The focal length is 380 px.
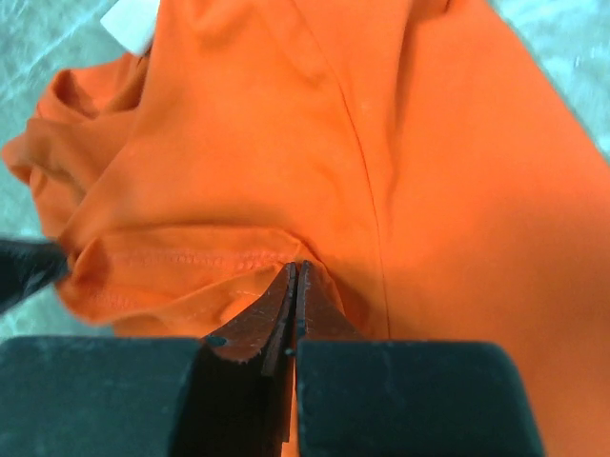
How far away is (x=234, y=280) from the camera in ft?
0.507

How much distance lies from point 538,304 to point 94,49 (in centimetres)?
24.5

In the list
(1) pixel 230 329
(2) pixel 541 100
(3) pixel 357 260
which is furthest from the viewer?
(3) pixel 357 260

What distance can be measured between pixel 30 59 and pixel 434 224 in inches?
10.36

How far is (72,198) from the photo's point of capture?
0.204 meters

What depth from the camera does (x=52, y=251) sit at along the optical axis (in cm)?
16.7

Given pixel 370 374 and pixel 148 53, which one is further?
pixel 148 53

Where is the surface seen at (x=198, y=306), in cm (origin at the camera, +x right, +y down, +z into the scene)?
(-5.0, 3.5, 16.4)

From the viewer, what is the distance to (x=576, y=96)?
0.366 feet

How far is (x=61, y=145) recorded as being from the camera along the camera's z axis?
18.3 centimetres

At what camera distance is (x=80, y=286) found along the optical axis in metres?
0.177

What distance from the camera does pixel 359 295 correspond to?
141mm

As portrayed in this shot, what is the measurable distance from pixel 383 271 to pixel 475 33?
85 mm

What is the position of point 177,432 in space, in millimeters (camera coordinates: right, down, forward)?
(-11, 17, 30)

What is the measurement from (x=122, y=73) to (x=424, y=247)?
0.568ft

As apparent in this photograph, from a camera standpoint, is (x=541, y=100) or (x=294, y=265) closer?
(x=541, y=100)

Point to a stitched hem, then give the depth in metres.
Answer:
[212,258], 0.161 metres

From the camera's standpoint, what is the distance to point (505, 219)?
0.121 metres
